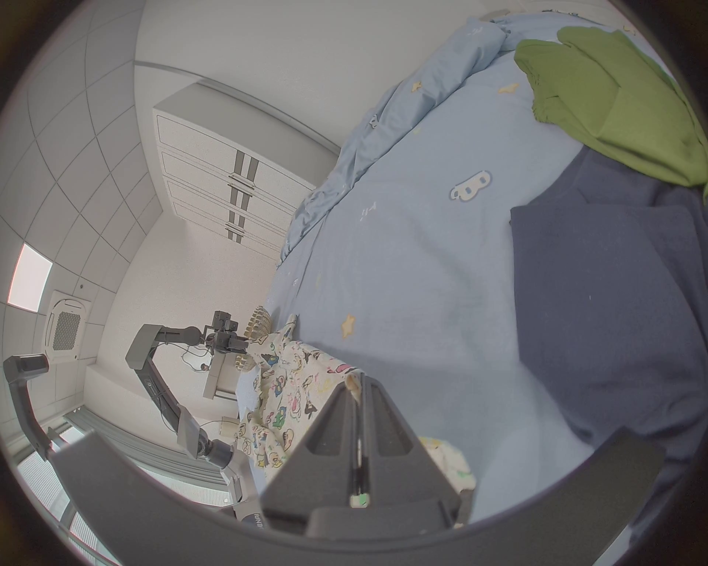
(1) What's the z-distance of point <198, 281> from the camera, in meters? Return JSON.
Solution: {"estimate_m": 2.283}
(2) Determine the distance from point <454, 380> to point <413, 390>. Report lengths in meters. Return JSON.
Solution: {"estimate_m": 0.038}
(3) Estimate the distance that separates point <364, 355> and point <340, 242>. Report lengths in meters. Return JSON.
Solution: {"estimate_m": 0.294}
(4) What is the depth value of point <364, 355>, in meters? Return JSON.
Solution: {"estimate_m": 0.217}
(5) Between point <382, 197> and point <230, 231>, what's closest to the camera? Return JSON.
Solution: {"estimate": "point <382, 197>"}
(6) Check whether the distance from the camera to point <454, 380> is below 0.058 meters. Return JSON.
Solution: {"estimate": false}
